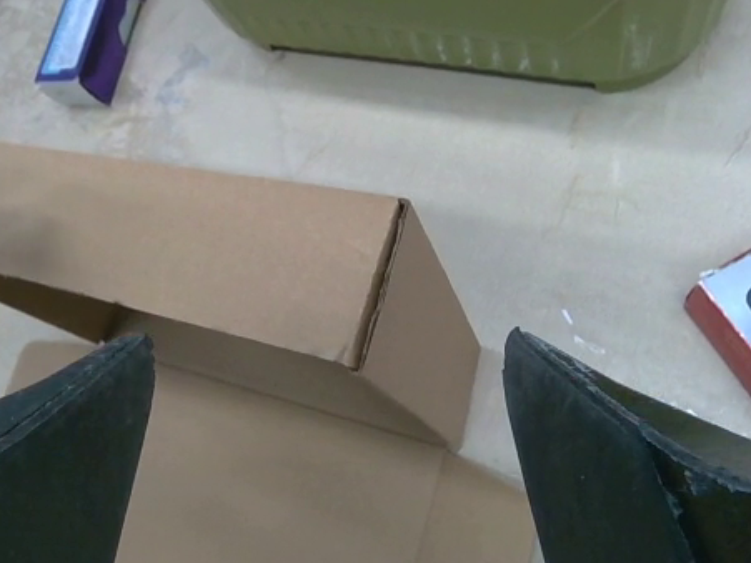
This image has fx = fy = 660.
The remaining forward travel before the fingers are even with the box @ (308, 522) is 1.8 in.
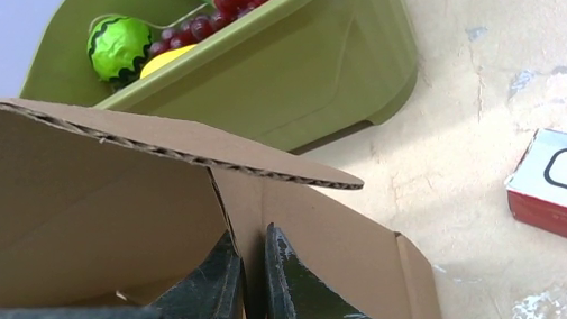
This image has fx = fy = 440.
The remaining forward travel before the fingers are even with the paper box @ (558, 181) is 3.1 in.
